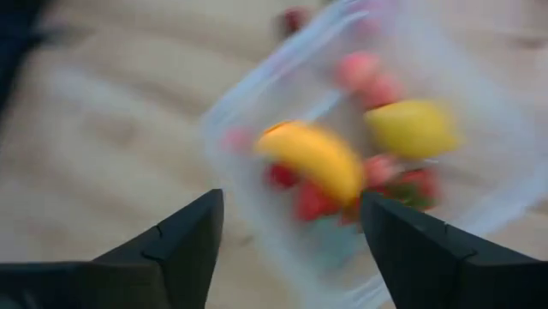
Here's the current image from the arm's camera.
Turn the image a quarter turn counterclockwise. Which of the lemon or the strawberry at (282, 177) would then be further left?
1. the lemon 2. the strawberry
1.
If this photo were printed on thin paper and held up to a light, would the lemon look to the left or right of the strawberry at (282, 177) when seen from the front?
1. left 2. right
2.
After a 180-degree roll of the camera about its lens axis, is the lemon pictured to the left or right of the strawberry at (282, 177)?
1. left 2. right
1.
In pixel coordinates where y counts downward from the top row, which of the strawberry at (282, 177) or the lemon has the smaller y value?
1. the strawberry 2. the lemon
2.
